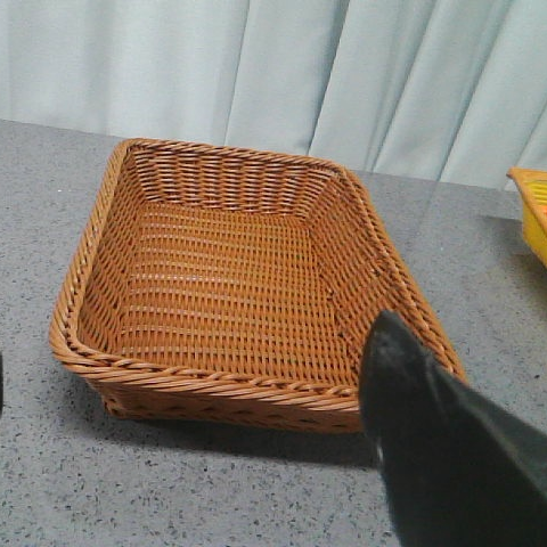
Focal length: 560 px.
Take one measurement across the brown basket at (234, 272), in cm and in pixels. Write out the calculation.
True size ≈ 24.4 cm
Edges: (68, 273), (424, 299)
Size in pixels = √((424 − 68)² + (299 − 273)²) = 357 px
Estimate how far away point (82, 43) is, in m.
0.690
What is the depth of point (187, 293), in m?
0.450
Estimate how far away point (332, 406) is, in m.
0.296
